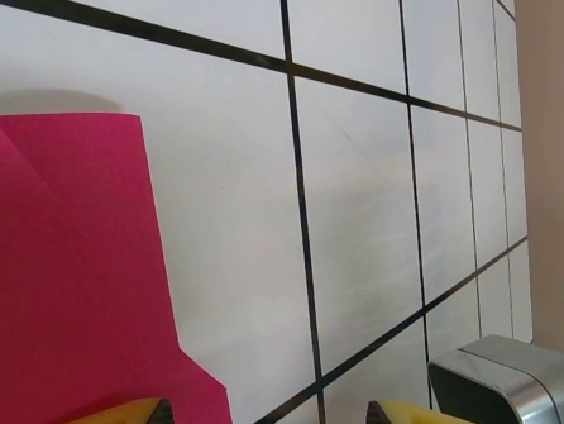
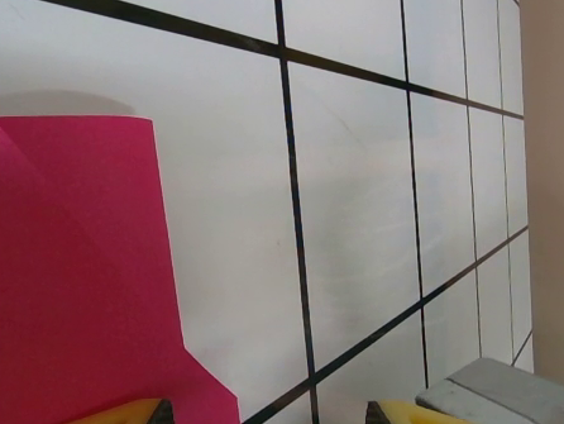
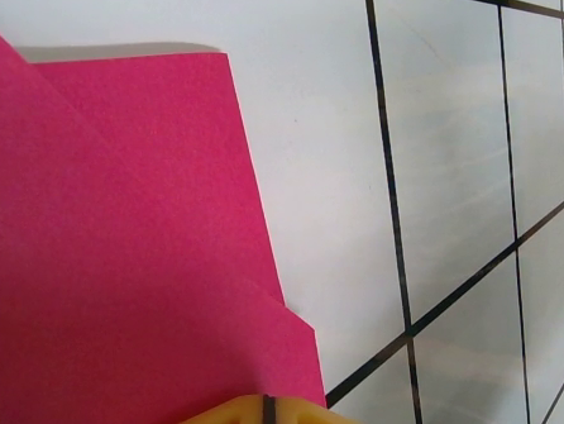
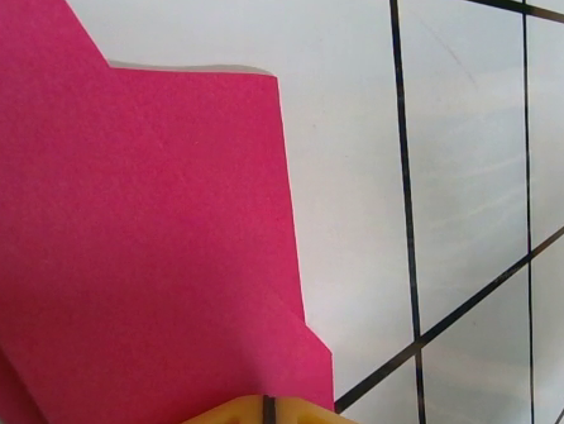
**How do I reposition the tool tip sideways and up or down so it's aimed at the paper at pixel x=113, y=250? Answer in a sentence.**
For a straight-on approach to the paper at pixel x=113, y=250, shift the end effector 2.3 cm to the left and 3.9 cm up.

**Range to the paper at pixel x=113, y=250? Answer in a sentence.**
From the viewpoint of this photo, the paper at pixel x=113, y=250 is 7.2 cm away.

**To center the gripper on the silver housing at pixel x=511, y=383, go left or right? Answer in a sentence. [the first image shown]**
Measured against the claw, the silver housing at pixel x=511, y=383 lies right.

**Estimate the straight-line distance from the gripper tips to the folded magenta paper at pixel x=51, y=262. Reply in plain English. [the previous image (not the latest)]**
Straight-line range from the fingertips to the folded magenta paper at pixel x=51, y=262: 5.1 cm.

